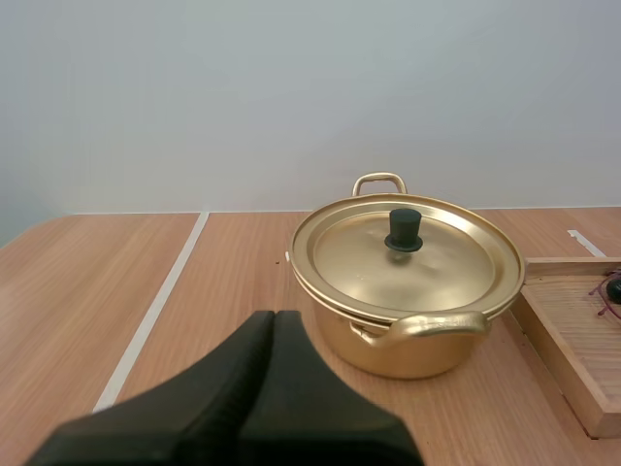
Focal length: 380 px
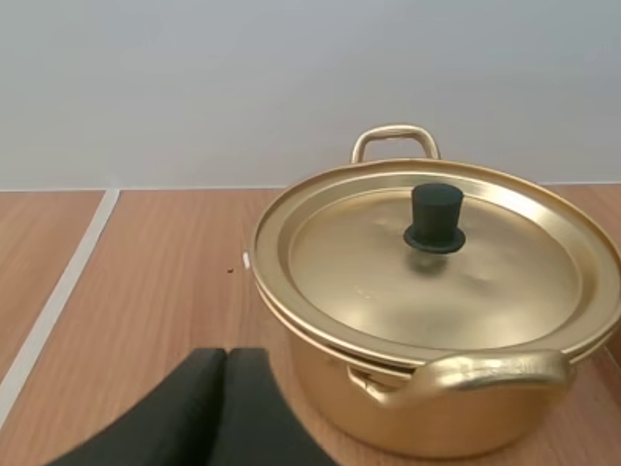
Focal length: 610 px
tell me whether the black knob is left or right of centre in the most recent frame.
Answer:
right
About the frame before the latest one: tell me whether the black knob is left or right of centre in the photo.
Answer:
right
